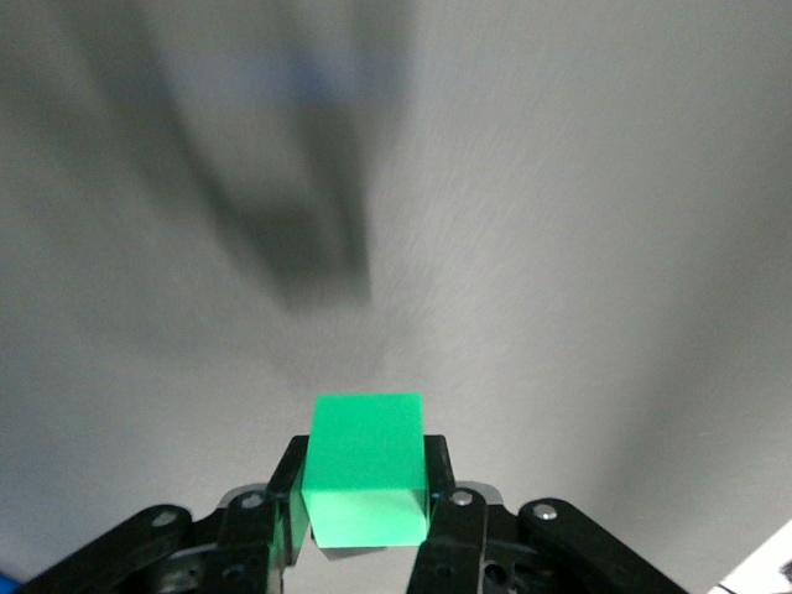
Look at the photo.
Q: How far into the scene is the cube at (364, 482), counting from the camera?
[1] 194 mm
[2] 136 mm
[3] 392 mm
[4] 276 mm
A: 2
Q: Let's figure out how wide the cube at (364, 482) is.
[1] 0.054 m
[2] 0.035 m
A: 2
